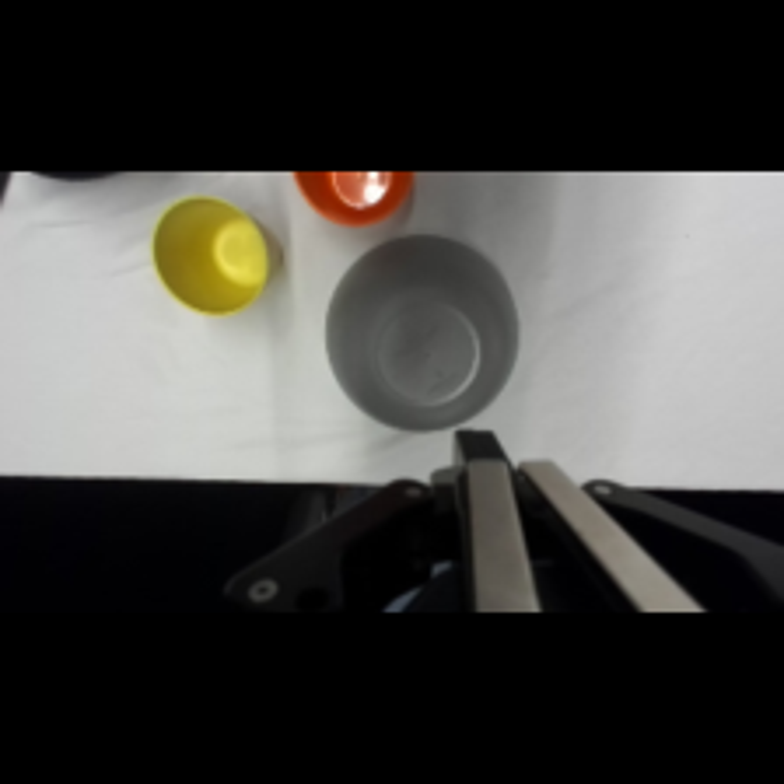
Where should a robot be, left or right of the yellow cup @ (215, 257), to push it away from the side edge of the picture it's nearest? left
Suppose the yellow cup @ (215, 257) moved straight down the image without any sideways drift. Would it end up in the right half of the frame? no
